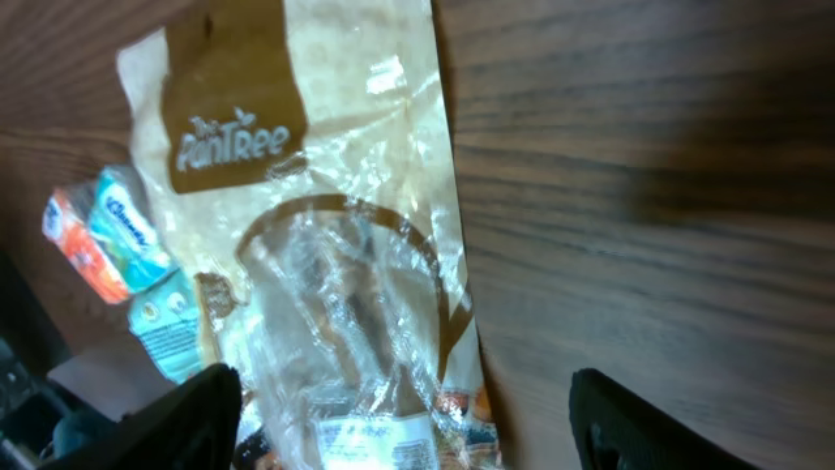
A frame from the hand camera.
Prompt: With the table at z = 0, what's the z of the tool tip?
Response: 0.061 m.

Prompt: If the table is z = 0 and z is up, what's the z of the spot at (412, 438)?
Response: 0.026 m.

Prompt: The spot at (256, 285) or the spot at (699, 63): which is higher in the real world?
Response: The spot at (256, 285).

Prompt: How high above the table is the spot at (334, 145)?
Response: 0.019 m.

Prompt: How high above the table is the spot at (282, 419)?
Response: 0.041 m.

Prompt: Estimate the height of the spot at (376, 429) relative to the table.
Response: 0.031 m.

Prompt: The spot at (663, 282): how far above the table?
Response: 0.000 m.

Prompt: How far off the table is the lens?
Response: 0.116 m.

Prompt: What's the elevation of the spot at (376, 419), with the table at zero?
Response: 0.030 m.

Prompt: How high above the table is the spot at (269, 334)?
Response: 0.033 m.

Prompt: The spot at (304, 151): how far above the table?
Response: 0.022 m.

